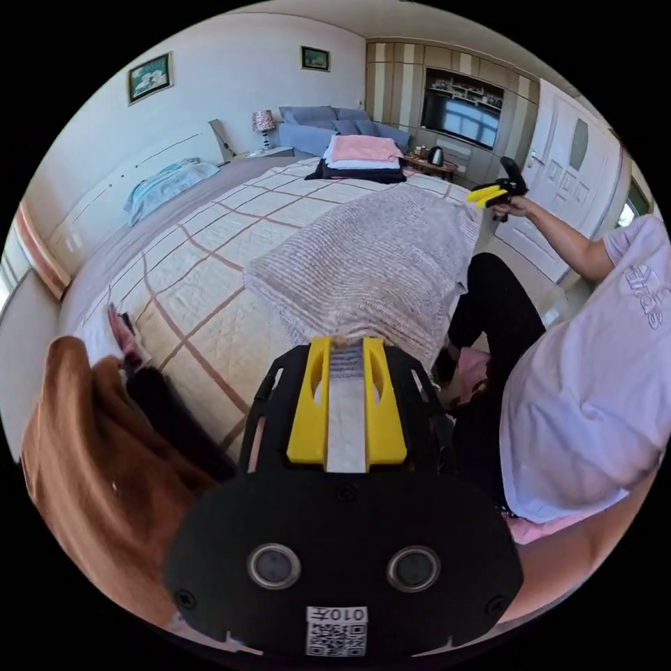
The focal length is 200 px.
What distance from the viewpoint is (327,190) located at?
1.963 feet

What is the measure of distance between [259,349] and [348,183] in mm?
762

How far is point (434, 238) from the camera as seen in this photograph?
14.37 inches

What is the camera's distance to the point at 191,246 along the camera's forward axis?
1.486ft

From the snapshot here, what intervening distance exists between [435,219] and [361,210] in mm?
201

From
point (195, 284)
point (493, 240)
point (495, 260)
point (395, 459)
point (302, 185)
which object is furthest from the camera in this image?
point (493, 240)

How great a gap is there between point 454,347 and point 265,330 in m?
0.76

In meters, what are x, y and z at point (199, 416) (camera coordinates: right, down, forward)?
(-0.202, 0.108, 0.231)

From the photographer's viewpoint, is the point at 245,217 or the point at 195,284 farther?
the point at 245,217

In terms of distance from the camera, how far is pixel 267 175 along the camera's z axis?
0.77m

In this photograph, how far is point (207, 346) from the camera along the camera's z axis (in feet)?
0.94

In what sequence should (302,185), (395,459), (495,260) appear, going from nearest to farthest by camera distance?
(395,459) < (495,260) < (302,185)

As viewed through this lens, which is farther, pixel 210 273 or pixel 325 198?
pixel 325 198

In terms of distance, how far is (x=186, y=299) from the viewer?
343 millimetres

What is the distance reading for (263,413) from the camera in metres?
0.07

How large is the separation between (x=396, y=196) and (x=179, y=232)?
2.485ft

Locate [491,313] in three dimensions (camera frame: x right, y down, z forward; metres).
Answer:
(0.458, -0.086, 0.479)

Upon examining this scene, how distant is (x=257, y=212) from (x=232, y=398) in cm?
58.0

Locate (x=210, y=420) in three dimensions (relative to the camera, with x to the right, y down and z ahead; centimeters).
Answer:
(-18.1, 11.0, 23.0)

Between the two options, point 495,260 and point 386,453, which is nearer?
point 386,453

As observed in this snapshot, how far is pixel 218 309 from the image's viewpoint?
1.064 ft

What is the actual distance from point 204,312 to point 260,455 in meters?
0.36

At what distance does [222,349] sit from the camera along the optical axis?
11.13 inches
